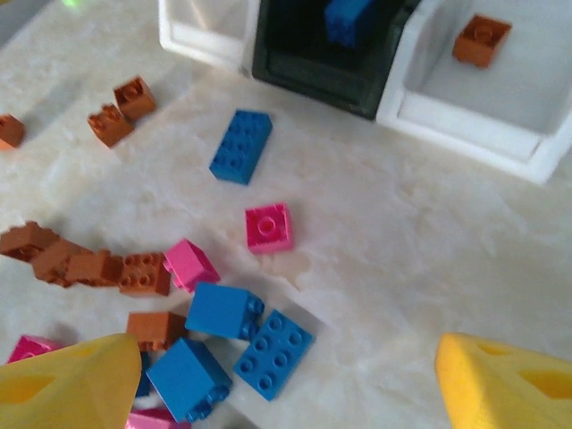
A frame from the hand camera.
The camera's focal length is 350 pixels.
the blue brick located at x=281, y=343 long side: 47 millimetres
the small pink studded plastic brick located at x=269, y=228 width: 34 millimetres
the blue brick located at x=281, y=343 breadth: 31 millimetres
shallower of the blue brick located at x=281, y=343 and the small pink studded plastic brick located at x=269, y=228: The blue brick
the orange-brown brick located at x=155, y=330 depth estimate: 235 millimetres
